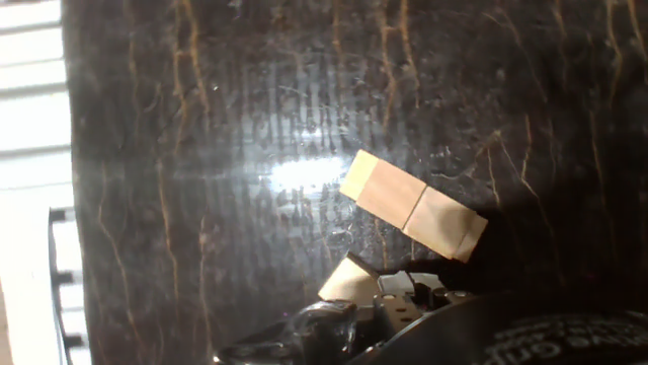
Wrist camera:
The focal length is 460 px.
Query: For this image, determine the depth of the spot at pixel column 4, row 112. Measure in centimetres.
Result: 33.7cm
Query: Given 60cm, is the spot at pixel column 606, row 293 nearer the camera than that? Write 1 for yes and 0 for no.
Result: 1
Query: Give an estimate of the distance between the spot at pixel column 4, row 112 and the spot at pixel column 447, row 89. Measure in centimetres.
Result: 31.9cm
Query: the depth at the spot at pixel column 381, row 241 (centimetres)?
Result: 31.2cm
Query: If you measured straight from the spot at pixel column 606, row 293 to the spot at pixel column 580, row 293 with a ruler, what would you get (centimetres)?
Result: 1.7cm
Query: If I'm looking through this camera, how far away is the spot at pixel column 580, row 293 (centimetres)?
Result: 30.0cm
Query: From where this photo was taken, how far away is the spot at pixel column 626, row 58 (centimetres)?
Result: 30.0cm
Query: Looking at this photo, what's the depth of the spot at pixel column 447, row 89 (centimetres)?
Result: 31.0cm
